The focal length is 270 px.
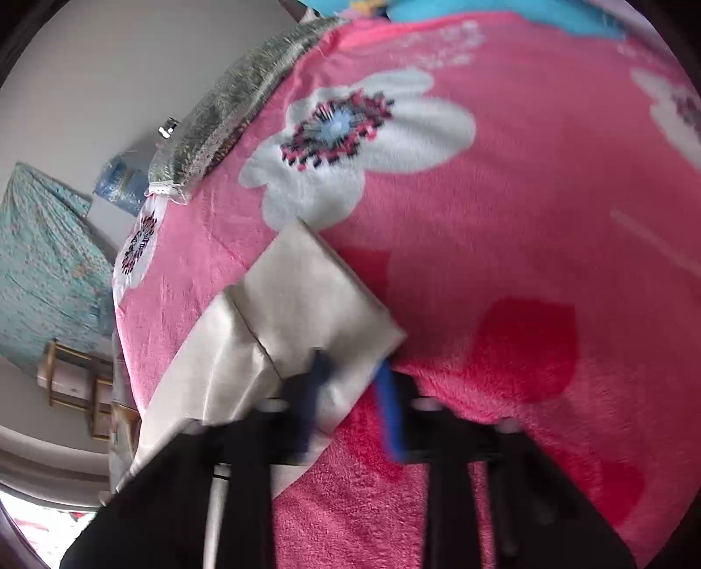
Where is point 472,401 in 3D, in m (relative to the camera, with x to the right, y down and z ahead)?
(0.054, 0.049, 0.100)

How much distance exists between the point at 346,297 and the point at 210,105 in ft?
1.623

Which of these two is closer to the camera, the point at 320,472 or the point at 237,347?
the point at 320,472

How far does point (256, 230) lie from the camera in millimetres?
223

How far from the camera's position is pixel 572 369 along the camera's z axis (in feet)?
0.265

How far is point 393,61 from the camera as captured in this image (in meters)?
0.251

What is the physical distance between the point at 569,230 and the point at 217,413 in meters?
0.233

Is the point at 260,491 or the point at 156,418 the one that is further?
the point at 156,418

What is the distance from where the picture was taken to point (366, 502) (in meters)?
0.102

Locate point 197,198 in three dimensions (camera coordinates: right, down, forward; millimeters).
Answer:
(-209, -125, 317)

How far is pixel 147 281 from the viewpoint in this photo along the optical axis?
0.316 metres

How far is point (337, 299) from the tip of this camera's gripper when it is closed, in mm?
33

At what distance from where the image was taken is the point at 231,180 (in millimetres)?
296

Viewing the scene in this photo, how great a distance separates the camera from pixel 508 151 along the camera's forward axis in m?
0.133

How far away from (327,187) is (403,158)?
0.206 feet

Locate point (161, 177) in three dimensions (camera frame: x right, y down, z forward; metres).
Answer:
(-0.331, -0.197, 0.361)

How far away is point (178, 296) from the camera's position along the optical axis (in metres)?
0.250

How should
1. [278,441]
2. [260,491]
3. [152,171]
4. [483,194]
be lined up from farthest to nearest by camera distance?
[152,171], [483,194], [278,441], [260,491]

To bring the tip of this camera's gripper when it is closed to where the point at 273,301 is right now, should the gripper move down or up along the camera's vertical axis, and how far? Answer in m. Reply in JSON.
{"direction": "up", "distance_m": 0.029}

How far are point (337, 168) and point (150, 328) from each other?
0.931 ft

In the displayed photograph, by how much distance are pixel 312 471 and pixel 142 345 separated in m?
0.285

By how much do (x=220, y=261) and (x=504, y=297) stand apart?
0.231 m

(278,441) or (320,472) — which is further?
(320,472)

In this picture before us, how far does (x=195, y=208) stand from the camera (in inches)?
12.18

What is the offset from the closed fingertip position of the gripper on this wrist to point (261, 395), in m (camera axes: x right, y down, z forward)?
(-0.052, 0.026, 0.015)

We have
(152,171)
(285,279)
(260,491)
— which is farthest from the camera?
(152,171)

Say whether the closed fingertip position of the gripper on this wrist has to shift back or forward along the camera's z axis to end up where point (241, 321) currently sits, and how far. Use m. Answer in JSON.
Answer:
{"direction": "forward", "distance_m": 0.031}
